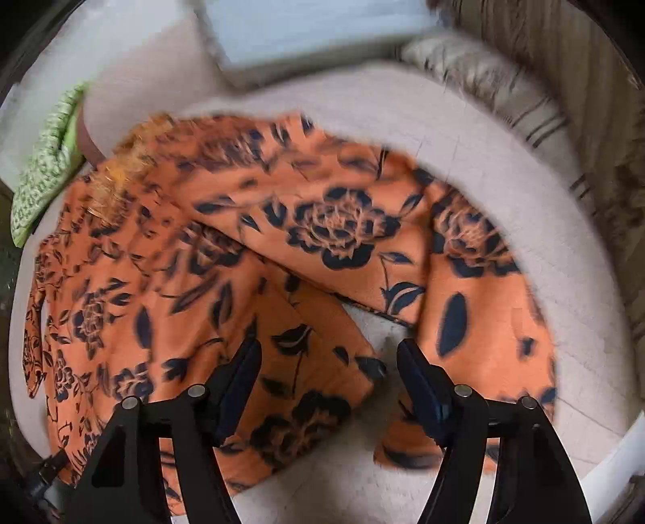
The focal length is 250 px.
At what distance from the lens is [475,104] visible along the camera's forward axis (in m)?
0.244

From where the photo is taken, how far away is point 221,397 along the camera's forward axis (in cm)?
7.0

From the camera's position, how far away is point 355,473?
0.122 m

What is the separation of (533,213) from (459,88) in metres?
0.227

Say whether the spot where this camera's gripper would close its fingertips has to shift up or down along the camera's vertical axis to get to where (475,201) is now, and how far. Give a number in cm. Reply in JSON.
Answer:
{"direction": "up", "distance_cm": 9.9}

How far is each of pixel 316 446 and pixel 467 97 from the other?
1.437ft

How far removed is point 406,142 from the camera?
0.763ft

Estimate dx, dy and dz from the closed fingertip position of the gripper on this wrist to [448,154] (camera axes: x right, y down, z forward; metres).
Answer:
(0.129, -0.158, 0.088)

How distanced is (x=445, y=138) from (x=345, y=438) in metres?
0.301

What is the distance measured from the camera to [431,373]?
0.265 ft

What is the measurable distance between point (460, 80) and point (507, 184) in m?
0.199

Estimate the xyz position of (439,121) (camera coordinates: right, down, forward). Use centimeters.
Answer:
(14.1, -18.2, 24.1)

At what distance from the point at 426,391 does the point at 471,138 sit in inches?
11.07

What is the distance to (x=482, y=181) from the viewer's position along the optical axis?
199 mm

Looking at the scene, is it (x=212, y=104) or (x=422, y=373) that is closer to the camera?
(x=422, y=373)

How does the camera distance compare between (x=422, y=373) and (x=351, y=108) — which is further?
(x=351, y=108)

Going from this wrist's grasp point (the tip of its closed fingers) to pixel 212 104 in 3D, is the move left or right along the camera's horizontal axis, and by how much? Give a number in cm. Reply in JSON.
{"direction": "left", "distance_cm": 22.7}

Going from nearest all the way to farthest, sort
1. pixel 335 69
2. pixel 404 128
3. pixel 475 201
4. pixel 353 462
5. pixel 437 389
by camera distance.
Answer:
pixel 437 389 → pixel 353 462 → pixel 475 201 → pixel 404 128 → pixel 335 69

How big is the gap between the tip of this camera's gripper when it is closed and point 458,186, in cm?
18.4

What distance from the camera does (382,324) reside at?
0.159 metres

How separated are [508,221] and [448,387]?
182 millimetres

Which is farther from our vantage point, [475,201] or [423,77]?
[423,77]

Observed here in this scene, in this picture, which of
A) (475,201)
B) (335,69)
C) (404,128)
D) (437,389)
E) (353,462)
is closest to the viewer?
(437,389)

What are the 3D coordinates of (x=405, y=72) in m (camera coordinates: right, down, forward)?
(0.134, -0.329, 0.300)

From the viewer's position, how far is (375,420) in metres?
0.135

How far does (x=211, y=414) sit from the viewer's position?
0.063m

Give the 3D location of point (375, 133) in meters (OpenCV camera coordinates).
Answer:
(0.057, -0.154, 0.246)
